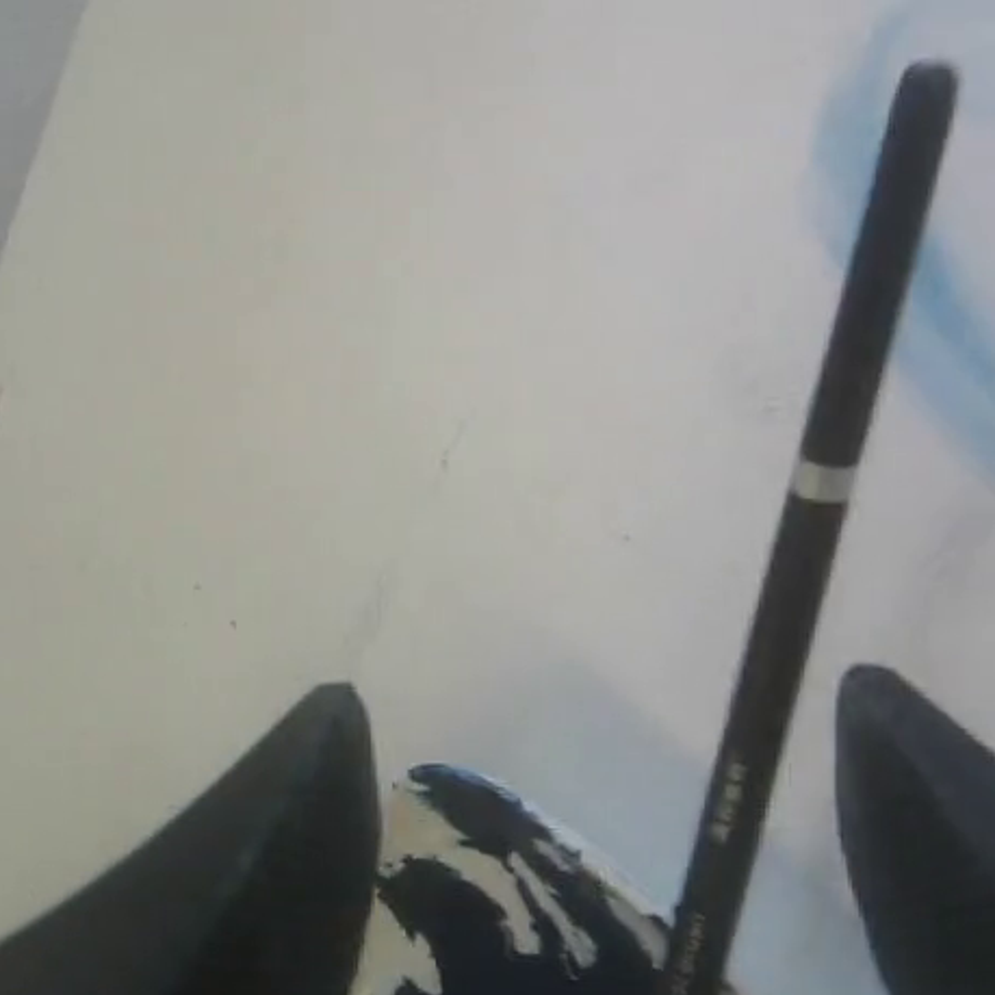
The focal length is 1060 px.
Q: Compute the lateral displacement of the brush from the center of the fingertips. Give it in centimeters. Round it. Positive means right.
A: 5
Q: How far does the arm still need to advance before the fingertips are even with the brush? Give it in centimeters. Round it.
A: 8
